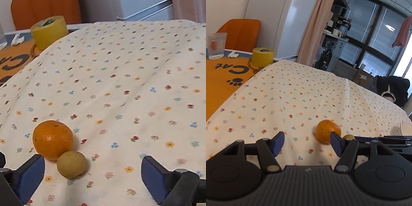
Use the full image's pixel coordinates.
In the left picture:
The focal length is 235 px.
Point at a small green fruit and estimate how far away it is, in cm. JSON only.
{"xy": [71, 163], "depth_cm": 20.9}
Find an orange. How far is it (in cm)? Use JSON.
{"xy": [53, 139], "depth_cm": 22.3}
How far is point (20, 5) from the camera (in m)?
1.152
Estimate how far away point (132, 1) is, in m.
0.930
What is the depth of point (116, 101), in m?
0.289
